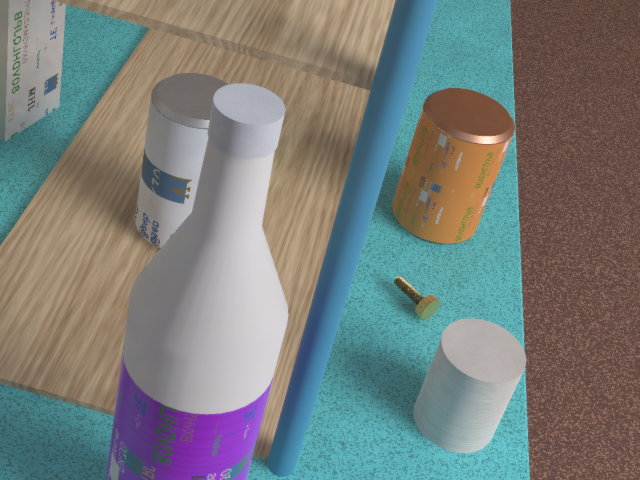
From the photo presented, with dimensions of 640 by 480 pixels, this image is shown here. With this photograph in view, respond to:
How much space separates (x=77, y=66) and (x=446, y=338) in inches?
18.35

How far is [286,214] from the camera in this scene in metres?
0.879

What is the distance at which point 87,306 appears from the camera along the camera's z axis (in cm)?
75.6

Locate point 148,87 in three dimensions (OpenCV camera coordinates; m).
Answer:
(-0.153, -0.136, 0.976)

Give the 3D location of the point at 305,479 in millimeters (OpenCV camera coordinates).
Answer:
(-9, 151, 688)

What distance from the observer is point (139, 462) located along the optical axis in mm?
549

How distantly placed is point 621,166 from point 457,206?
1.582 metres

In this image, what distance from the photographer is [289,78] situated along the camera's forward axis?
1.037 metres

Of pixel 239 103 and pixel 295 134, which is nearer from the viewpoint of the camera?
pixel 239 103

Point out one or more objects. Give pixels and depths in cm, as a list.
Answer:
- bottle [206,314]: 48.6 cm
- can [452,165]: 84.4 cm

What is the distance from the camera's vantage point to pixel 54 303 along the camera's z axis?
0.752 metres

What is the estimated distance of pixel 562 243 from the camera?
209.3 cm

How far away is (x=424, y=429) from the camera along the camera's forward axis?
734mm

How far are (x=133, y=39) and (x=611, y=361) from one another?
1.135m

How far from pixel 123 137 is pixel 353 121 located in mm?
216

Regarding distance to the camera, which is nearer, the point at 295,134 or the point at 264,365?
the point at 264,365

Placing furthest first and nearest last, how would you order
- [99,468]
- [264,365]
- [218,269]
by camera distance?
[99,468]
[264,365]
[218,269]

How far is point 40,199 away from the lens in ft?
2.726
